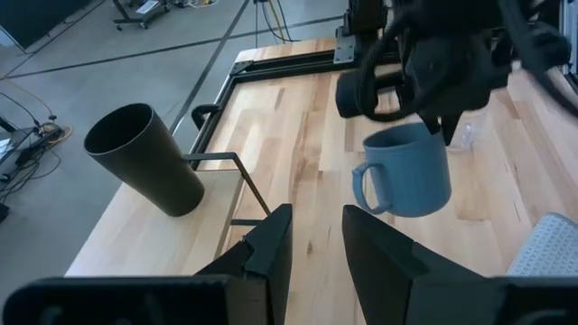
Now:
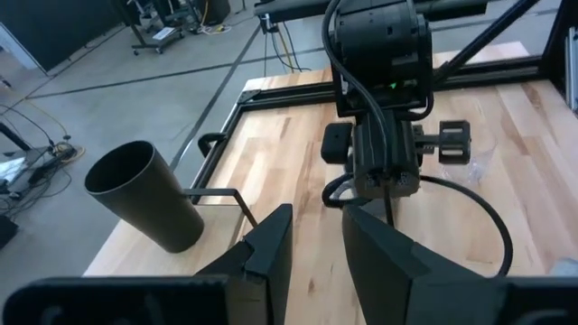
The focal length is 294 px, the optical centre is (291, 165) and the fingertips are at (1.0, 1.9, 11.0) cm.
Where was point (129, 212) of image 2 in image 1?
[130, 174]
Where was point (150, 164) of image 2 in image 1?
[150, 125]
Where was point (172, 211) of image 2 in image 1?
[173, 176]
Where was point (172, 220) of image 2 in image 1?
[173, 183]
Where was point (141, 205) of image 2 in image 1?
[142, 166]
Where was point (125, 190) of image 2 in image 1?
[125, 150]
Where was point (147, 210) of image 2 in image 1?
[148, 172]
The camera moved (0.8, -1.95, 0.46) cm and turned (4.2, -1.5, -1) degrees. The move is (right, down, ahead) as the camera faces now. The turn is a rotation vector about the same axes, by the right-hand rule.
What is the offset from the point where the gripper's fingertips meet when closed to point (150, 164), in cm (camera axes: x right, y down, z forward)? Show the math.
Same point in image 1: (150, 125)
Lens distortion: small
Without the rotation = (150, 125) rotated by (-4.2, 1.5, 1) degrees = (161, 145)
Disparity in y = 145 − 164 = -19 px
Pixels from centre = 145 − 165 = -20 px
Depth = (focal length × move down − pixels from centre × move ahead) ÷ disparity = (294 × (-1.95) − (-20) × 0.46) ÷ (-19) = (-573.3 − (-9.2)) ÷ (-19) = -564.1 ÷ (-19) = 29.7 cm
Right of the camera ≈ -14.4 cm
Down from the camera ≈ -0.1 cm
From the fingertips = (right, down, depth) − fingertips = (-14.4, -0.1, 29.7) − (1.0, 1.9, 11.0) = (-15.4, -2.0, 18.7) cm
Between the fingers? no
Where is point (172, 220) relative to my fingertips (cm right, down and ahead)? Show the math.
Same point in image 1: (173, 183)
Lens distortion: small
Without the rotation = (173, 183) rotated by (-4.2, 1.5, 1) degrees = (181, 202)
Disparity in y = 202 − 220 = -18 px
Pixels from centre = 202 − 165 = 37 px
Depth = (focal length × move down − pixels from centre × move ahead) ÷ disparity = (294 × (-1.95) − 37 × 0.46) ÷ (-18) = (-573.3 − 17.02) ÷ (-18) = -590.32 ÷ (-18) = 32.8 cm
Right of the camera ≈ -13.5 cm
Down from the camera ≈ 6.2 cm
From the fingertips = (right, down, depth) − fingertips = (-13.5, 6.2, 32.8) − (1.0, 1.9, 11.0) = (-14.5, 4.3, 21.8) cm
Between the fingers? no
